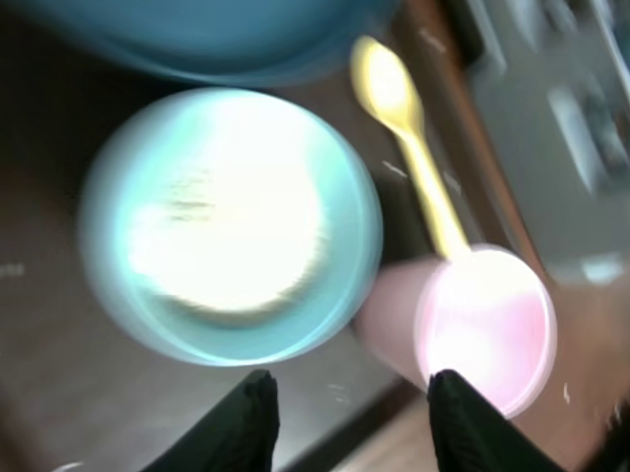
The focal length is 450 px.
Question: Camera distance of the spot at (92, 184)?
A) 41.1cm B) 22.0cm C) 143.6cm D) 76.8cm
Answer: B) 22.0cm

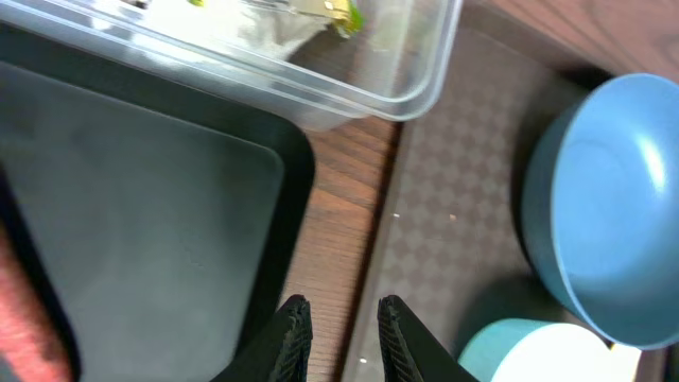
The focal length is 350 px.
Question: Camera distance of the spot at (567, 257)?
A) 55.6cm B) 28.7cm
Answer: B) 28.7cm

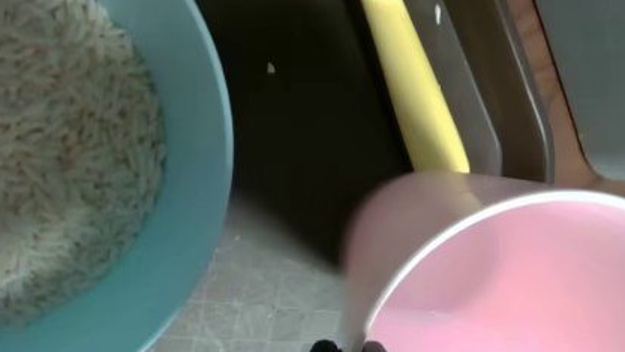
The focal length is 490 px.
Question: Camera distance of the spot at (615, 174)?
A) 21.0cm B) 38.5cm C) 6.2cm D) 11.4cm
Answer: A) 21.0cm

